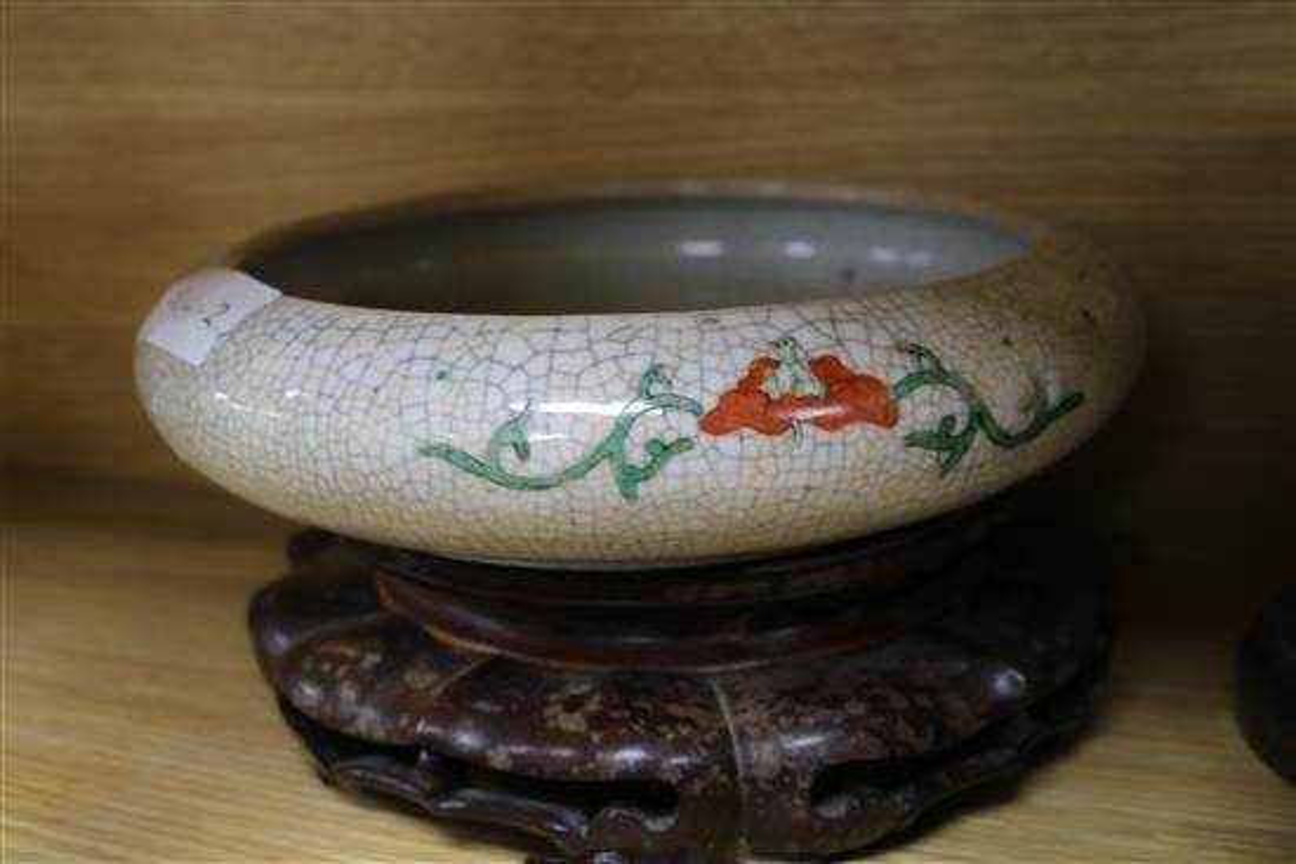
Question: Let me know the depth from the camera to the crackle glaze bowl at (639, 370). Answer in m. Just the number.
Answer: 0.520

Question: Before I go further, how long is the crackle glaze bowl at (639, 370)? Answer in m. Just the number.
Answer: 0.230

